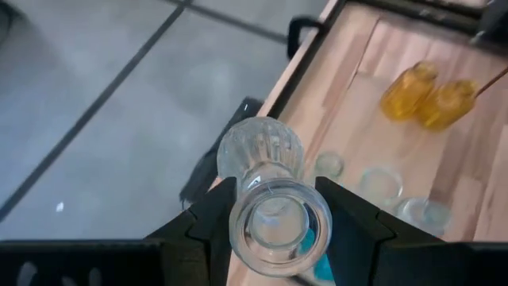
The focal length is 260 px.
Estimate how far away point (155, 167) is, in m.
1.481
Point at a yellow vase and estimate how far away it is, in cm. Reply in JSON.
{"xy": [409, 90], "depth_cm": 41.7}
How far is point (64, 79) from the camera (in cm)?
182.3
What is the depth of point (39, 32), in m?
2.042
